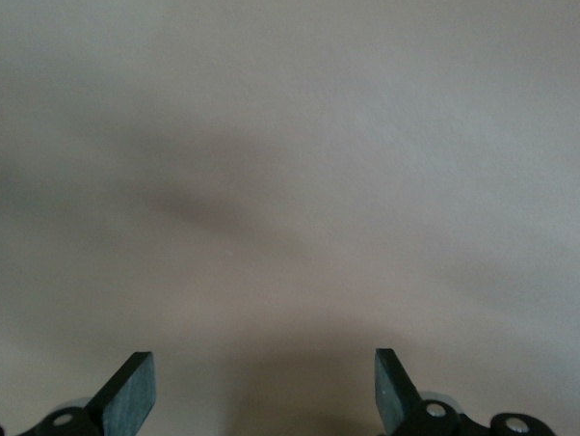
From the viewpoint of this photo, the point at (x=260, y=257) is 0.375 m away.
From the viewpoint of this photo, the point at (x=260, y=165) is 0.352 m away.
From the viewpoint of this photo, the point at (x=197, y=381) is 0.412 m away.
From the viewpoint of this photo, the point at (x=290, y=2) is 0.317 m away.
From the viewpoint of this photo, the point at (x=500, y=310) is 0.391 m away.
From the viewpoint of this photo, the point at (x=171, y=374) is 0.410 m away.
